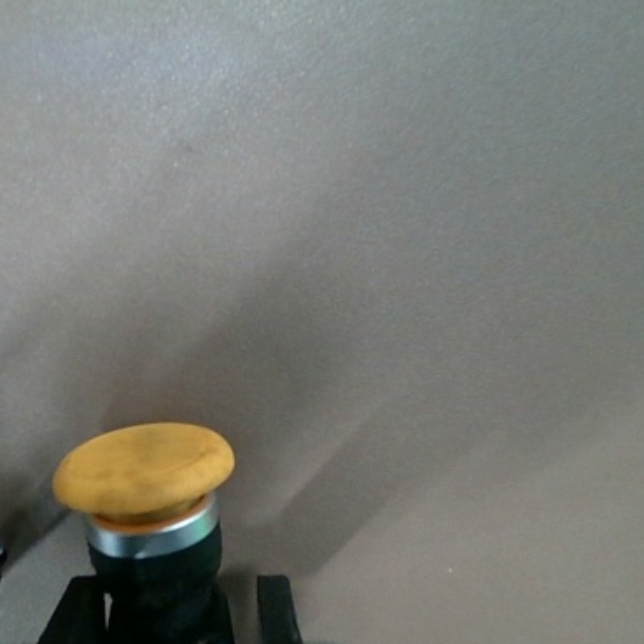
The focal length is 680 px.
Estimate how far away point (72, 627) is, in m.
0.135
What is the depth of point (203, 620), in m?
0.150
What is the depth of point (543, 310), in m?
0.165
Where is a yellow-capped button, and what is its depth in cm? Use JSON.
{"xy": [137, 475], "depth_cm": 13.6}
